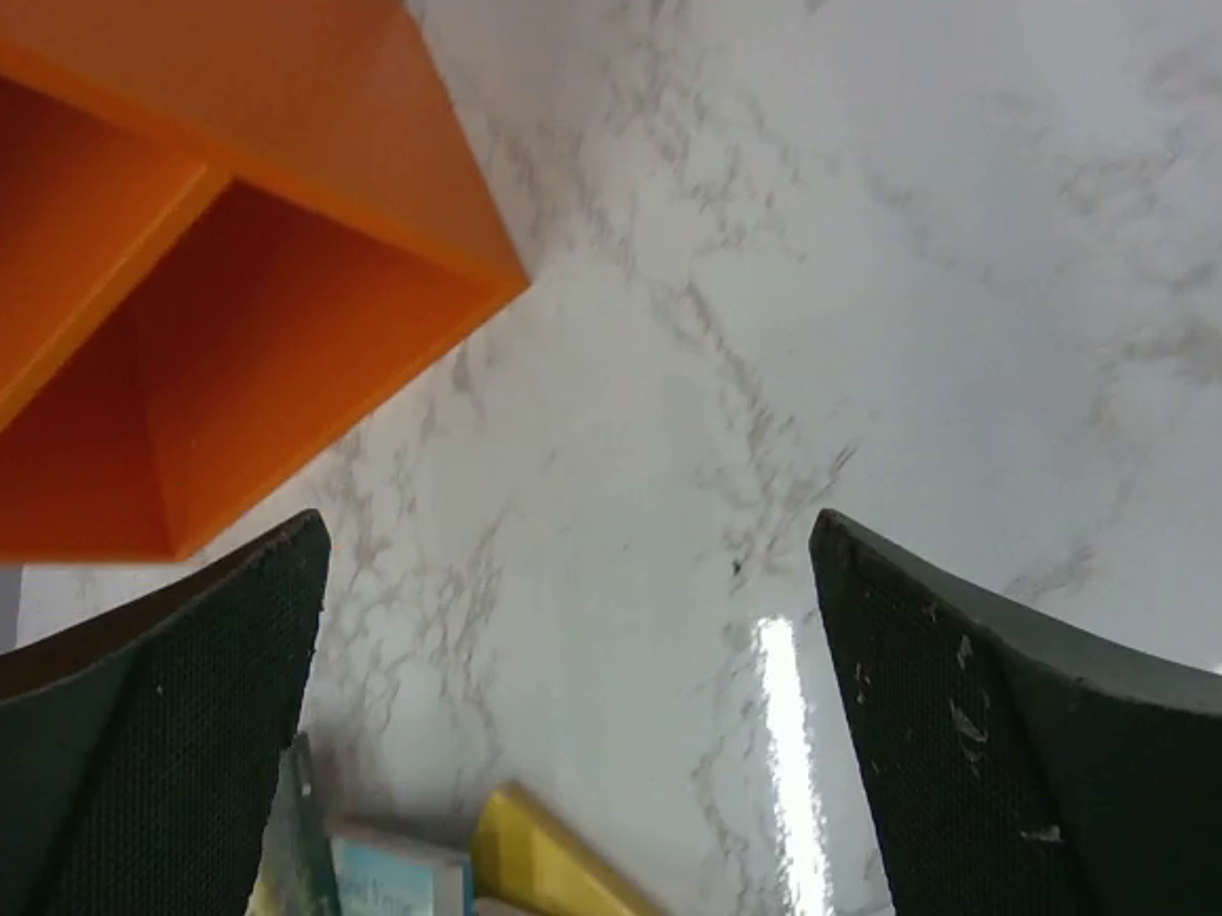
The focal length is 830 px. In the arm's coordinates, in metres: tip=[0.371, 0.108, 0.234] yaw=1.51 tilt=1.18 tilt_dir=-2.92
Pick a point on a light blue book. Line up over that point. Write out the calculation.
Light blue book: at (391, 874)
Where the gripper would land: (879, 564)
Gap right in the image ≈ -0.214 m
Gap up in the image ≈ -0.135 m
Image right, in the arm's axes = (cos(yaw), sin(yaw)) = (cos(1.51), sin(1.51)) = (0.061, 0.998)
Image up, in the arm's axes = (-sin(yaw), cos(yaw)) = (-0.998, 0.061)
Move = gap right · image right + gap up · image up = -0.214 · (0.061, 0.998) + (-0.135) · (-0.998, 0.061) = (0.122, -0.222) m
New position = tip + move = (0.371, 0.108) + (0.122, -0.222) = (0.493, -0.114) m
Distance to move = √(0.122² + (-0.222)²) = 0.253 m
Lined up before the move (within 0.02 m)? 0.253 ≥ 0.02, so no
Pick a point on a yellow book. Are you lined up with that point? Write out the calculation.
Yellow book: at (530, 862)
Where the gripper would land: (879, 564)
Gap right in the image ≈ -0.165 m
Gap up in the image ≈ -0.131 m
Image right, in the arm's axes = (cos(yaw), sin(yaw)) = (cos(1.51), sin(1.51)) = (0.061, 0.998)
Image up, in the arm's axes = (-sin(yaw), cos(yaw)) = (-0.998, 0.061)
Move = gap right · image right + gap up · image up = -0.165 · (0.061, 0.998) + (-0.131) · (-0.998, 0.061) = (0.121, -0.173) m
New position = tip + move = (0.371, 0.108) + (0.121, -0.173) = (0.492, -0.065) m
Distance to move = √(0.121² + (-0.173)²) = 0.211 m
Lined up (within 0.02 m)? 0.211 ≥ 0.02, so no
